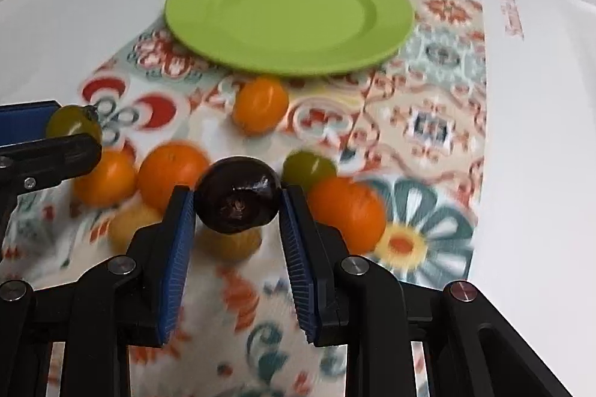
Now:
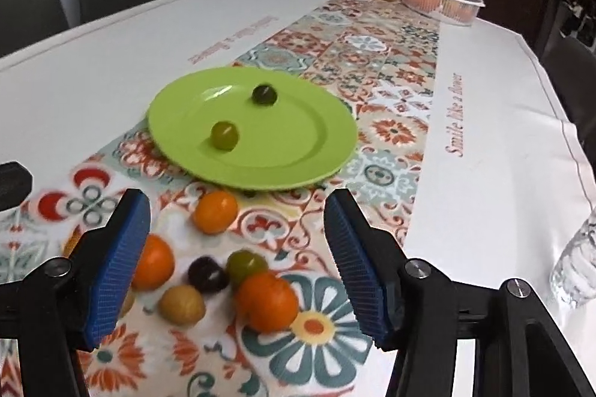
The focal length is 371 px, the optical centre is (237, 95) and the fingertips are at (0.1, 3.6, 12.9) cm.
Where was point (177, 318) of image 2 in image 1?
[225, 252]
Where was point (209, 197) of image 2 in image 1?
[250, 89]
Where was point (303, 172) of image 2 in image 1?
[358, 51]
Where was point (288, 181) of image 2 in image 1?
[343, 61]
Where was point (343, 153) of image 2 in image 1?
[400, 30]
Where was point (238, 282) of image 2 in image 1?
[302, 195]
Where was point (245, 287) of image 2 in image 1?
[312, 201]
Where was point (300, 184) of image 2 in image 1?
[357, 65]
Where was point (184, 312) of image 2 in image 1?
[233, 243]
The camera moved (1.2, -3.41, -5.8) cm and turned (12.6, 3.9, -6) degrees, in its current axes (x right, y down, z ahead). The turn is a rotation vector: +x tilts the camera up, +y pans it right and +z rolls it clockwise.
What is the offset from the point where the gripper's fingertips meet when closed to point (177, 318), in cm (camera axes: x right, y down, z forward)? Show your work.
In image 1: (225, 252)
Lens distortion: too large to triangulate
Depth by eye ≈ 19.5 cm
Right of the camera ≈ -3.6 cm
Down from the camera ≈ 13.7 cm
Offset = (right, down, depth) − fingertips = (-3.6, 13.7, 19.5) − (0.1, 3.6, 12.9) = (-3.7, 10.1, 6.6) cm
Between the fingers? no
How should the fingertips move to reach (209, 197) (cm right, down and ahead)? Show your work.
In image 1: (250, 89)
Lens distortion: too large to triangulate
Depth by eye ≈ 27.6 cm
Right of the camera ≈ -2.1 cm
Down from the camera ≈ 7.8 cm
Offset = (right, down, depth) − fingertips = (-2.1, 7.8, 27.6) − (0.1, 3.6, 12.9) = (-2.2, 4.2, 14.7) cm
Between the fingers? no
